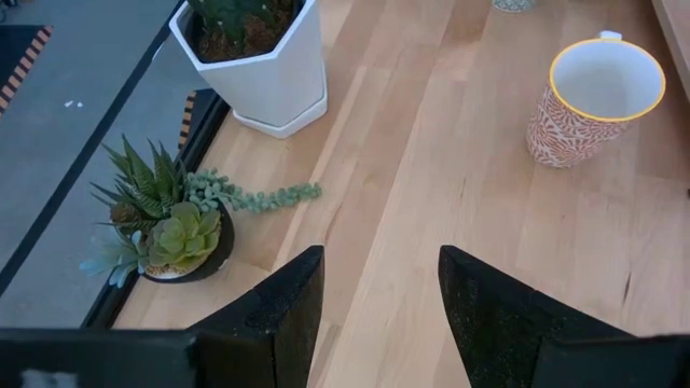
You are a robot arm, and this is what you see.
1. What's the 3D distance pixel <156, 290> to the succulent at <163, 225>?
Roughly 10.8 centimetres in a straight line.
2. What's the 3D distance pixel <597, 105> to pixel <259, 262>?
Roughly 37.7 centimetres in a straight line.
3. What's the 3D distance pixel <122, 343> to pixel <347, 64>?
Roughly 47.4 centimetres in a straight line.
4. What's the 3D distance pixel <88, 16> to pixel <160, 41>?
Roughly 58.1 centimetres in a straight line.
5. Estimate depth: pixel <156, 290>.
Roughly 37.5 centimetres from the viewpoint.
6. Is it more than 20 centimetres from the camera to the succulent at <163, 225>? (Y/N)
Y.
